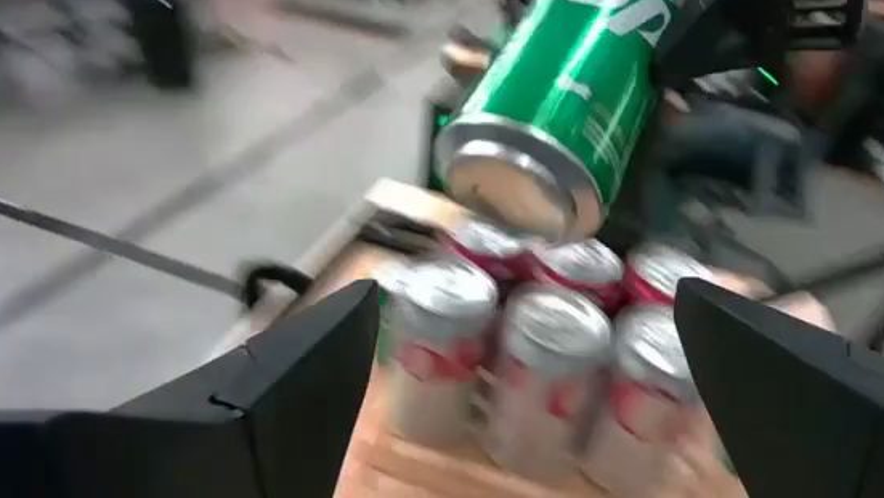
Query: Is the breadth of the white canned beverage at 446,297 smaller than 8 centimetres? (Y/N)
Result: Y
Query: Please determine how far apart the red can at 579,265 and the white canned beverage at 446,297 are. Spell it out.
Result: ten centimetres
